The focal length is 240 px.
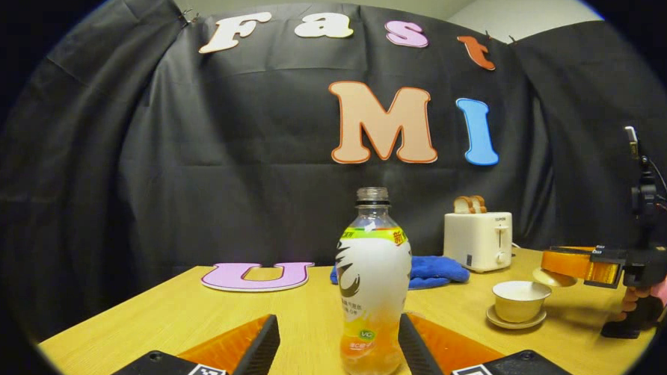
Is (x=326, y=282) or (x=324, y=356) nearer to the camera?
(x=324, y=356)

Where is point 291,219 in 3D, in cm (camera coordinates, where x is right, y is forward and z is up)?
(-13.7, 75.3, -11.7)

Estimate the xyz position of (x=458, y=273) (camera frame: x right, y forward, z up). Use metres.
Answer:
(0.290, 0.468, -0.220)

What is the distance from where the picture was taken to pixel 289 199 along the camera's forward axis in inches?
29.88

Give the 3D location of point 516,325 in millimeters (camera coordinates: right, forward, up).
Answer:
(240, 193, -197)

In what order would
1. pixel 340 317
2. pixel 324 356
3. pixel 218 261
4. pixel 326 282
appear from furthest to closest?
pixel 218 261 > pixel 326 282 > pixel 340 317 > pixel 324 356

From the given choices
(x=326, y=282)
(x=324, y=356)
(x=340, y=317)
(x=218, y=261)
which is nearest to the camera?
(x=324, y=356)

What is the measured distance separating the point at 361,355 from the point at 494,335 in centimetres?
19.9

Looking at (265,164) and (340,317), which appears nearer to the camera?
(340,317)

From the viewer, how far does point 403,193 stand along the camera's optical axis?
781 mm

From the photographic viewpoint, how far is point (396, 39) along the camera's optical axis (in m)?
0.88

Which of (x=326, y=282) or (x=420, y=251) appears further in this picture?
(x=420, y=251)

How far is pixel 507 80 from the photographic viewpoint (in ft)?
2.89

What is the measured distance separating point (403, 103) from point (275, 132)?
0.48m

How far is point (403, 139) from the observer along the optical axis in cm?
80.1

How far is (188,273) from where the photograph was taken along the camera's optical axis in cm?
61.4

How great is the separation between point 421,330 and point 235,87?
981 mm

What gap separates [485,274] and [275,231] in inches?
25.53

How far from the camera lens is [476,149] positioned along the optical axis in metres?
0.81

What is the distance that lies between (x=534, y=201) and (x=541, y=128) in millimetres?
429

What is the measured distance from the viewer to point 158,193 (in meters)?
0.72

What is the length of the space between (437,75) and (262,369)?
44.19 inches

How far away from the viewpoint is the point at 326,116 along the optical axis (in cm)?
79.8
